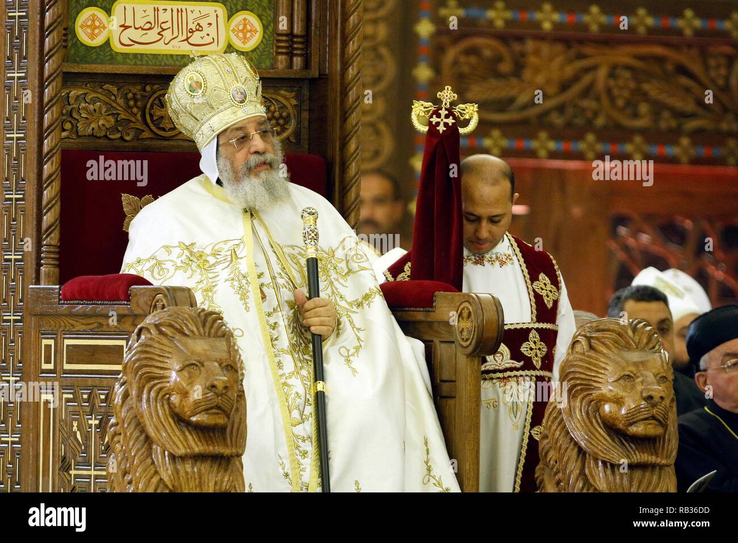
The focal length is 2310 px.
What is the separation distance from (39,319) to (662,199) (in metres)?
12.4

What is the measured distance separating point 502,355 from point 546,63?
9.73 m

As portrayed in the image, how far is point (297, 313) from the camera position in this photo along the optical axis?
9.01 m

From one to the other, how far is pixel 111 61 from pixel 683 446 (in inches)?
123

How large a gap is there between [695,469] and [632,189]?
11189 millimetres

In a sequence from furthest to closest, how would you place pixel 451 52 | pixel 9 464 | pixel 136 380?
1. pixel 451 52
2. pixel 9 464
3. pixel 136 380

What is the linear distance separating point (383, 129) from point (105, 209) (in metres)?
8.66

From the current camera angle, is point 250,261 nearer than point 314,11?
Yes

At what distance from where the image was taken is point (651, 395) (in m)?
6.46

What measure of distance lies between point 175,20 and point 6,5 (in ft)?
5.83

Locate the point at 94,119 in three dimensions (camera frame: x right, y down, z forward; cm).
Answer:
(-120, -66, 1005)

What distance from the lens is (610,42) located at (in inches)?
761

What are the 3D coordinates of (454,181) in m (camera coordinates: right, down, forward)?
(0.35, -0.37, 9.48)

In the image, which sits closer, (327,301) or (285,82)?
(327,301)

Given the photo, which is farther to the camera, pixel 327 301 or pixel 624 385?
pixel 327 301

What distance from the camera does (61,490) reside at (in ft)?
25.2

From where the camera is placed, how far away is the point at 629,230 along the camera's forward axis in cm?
1962

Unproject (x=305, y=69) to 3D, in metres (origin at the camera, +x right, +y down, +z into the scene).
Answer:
(-0.29, -0.91, 10.42)

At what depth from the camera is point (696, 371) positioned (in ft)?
32.3

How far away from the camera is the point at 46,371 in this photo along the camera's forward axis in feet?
25.9

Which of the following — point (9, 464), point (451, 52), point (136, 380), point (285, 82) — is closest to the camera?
point (136, 380)

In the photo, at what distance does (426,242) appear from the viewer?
962 centimetres

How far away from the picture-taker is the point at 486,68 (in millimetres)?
18797
